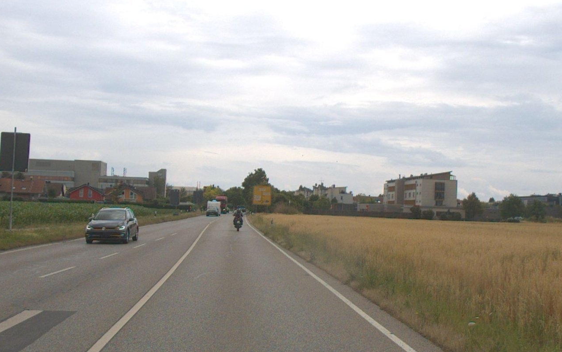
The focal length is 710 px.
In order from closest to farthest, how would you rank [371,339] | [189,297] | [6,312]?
1. [371,339]
2. [6,312]
3. [189,297]

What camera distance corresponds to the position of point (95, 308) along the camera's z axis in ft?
36.0

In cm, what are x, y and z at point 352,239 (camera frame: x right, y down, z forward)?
(267, 227, 2671)

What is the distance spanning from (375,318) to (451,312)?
1.18 meters

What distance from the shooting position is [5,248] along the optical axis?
24.3 metres

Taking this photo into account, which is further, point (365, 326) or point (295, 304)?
point (295, 304)

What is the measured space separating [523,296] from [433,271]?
181 inches

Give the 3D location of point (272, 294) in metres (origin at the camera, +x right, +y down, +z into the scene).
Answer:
(-0.16, 2.14, 13.49)

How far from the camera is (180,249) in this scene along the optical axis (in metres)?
27.8

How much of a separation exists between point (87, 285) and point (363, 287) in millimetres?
5562

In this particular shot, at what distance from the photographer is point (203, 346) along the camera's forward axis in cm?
806

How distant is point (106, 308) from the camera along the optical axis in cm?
1094

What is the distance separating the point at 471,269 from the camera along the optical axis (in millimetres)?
13235

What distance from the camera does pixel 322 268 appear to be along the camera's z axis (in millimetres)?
20389

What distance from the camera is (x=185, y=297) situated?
41.8 ft

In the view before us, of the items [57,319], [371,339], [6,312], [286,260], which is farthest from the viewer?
[286,260]

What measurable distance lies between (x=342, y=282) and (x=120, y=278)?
4.98 m

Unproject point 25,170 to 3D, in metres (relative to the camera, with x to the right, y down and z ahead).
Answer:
(-10.85, -0.24, 29.80)

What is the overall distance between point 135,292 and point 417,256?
23.3 feet

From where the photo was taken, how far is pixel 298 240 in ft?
112

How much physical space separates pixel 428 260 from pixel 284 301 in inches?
184

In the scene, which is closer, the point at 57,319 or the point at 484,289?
the point at 57,319

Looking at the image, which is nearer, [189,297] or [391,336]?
[391,336]
